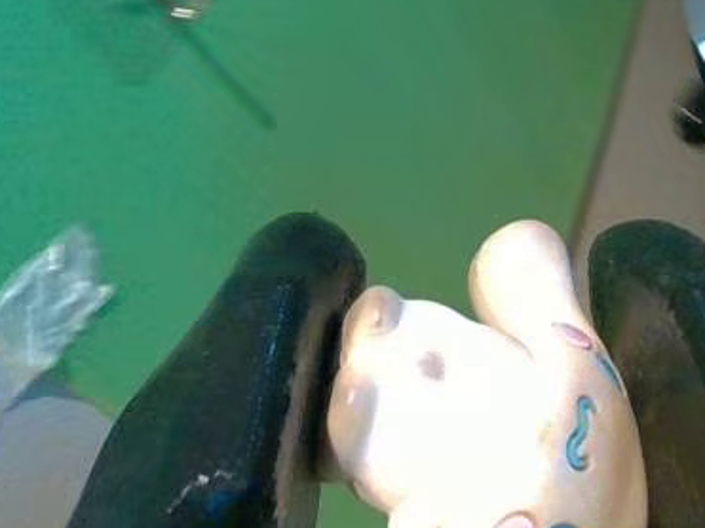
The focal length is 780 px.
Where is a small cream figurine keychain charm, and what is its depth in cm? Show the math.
Pixel: (485, 432)
Opposite edges: (329, 430), (635, 430)
Size in pixels = 635 − 329 = 306 px
Actual size ≈ 3.1 cm
Distance from the camera = focal length × actual size / size in pixels = 780 × 3.1 / 306 = 7.9 cm
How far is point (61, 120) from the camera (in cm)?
21.8
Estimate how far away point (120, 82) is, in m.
0.234
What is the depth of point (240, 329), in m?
0.071
